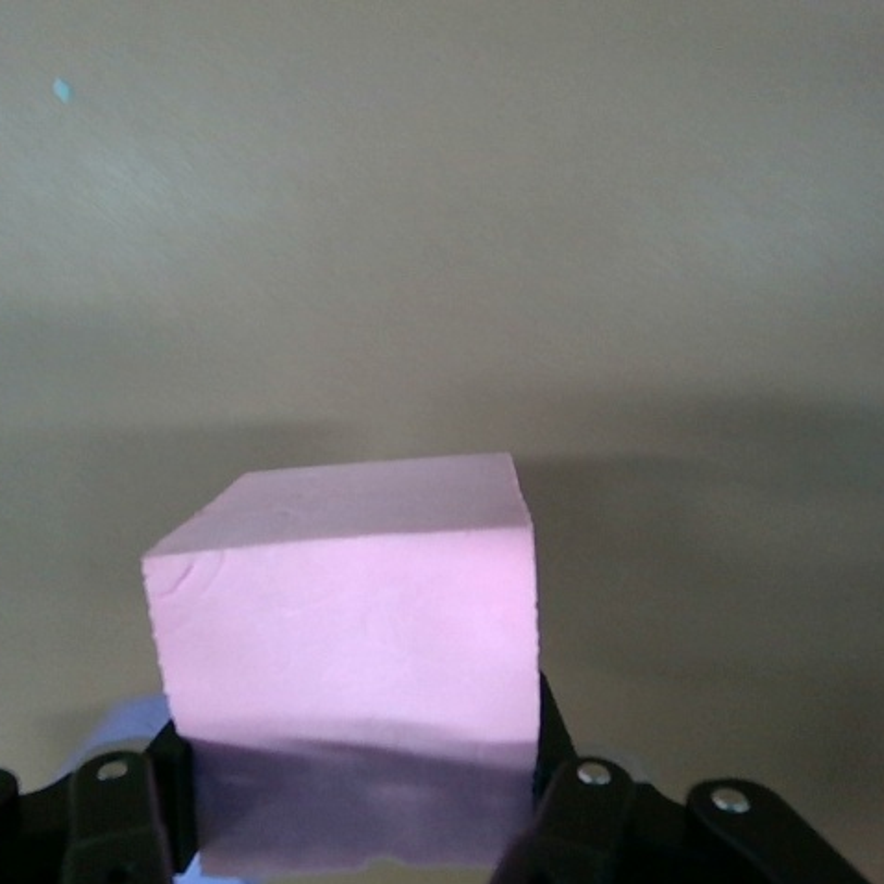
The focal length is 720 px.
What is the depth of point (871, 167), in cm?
25.1
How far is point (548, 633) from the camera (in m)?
0.289
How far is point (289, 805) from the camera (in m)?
0.124
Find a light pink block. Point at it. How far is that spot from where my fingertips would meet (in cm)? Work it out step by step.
Where the fingertips would meet: pixel (376, 722), depth ≈ 16.4 cm
Light pink block: pixel (344, 609), depth ≈ 11.6 cm
Forward = object depth - fingertip depth = 11.6 - 16.4 = -4.8 cm
Right of the fingertips ≈ -0.2 cm
Down from the fingertips ≈ -3.7 cm
Total distance = √(forward² + right² + down²) = √((-4.8)² + (-0.2)² + (-3.7)²) = 6.1 cm
